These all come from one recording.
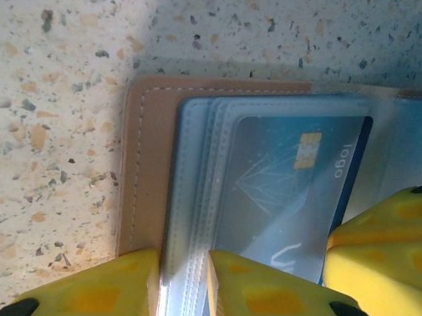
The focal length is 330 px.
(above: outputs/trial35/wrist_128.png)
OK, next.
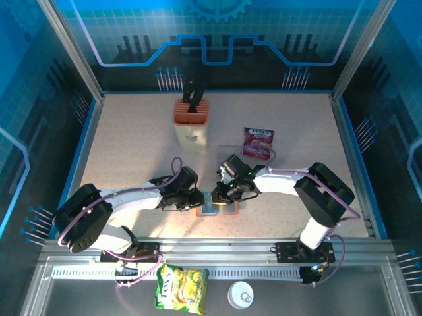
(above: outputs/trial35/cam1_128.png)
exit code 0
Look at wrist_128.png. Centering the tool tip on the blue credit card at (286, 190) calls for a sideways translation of 0.031m right.
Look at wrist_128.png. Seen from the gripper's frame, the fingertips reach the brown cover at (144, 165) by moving 0.010m left, 0.032m up and 0.004m forward.
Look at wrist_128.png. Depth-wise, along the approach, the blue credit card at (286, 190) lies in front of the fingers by 0.015m.
